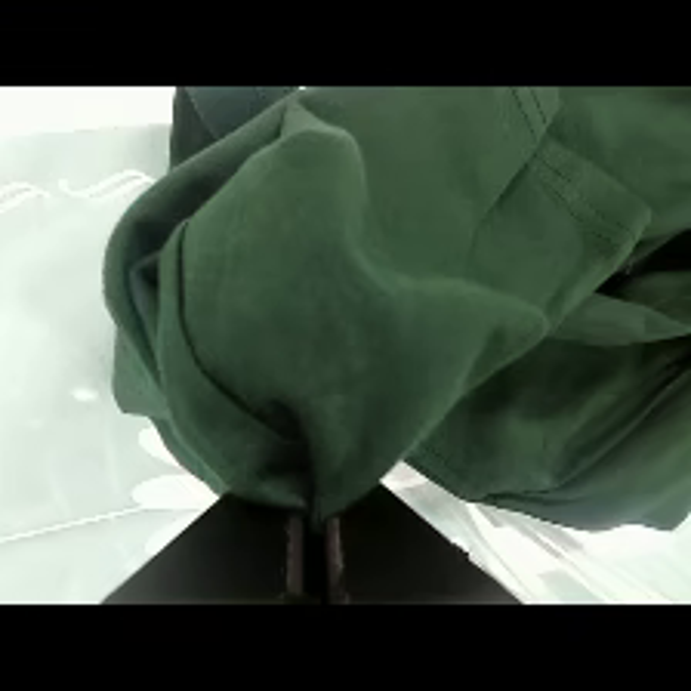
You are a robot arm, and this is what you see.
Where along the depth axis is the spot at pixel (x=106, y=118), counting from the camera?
23.8 centimeters

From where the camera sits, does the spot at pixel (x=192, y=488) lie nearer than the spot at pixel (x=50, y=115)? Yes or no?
No

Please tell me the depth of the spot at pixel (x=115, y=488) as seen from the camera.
26.2 centimeters

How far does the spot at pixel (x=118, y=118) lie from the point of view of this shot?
23.9 centimeters

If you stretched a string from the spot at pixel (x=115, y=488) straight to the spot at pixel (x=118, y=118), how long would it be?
12.6 centimeters

